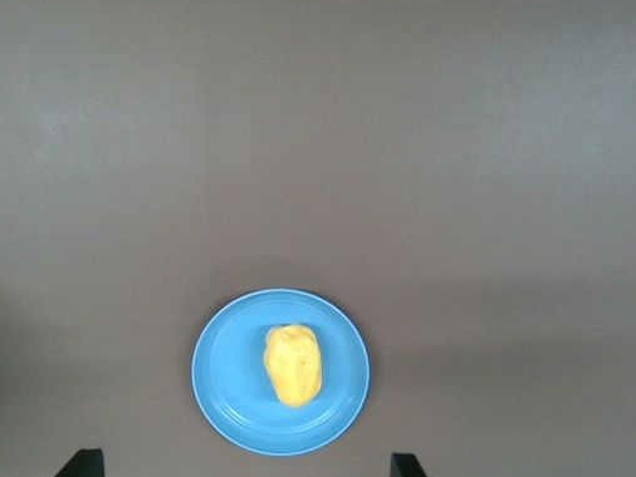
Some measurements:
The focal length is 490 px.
Input: If a report wrongly lists one of the yellow potato or the plate at (234, 392) as the larger, which one does it list?
Output: The yellow potato
Input: If a short strip of tape had to go all the way around its width, which is it less likely to reach around, the yellow potato or the plate at (234, 392)?
Output: The plate
